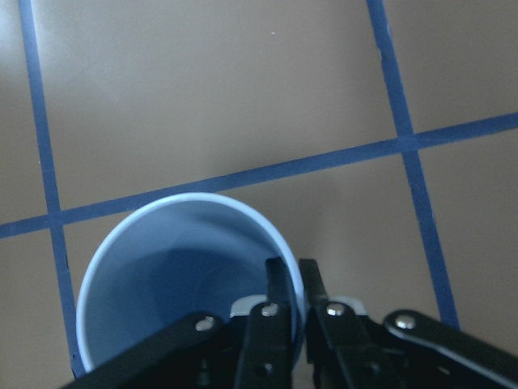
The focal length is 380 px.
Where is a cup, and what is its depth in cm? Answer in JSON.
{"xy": [189, 253], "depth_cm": 19.2}
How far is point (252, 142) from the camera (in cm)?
24.4
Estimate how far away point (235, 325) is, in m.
0.11
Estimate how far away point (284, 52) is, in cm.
24.4
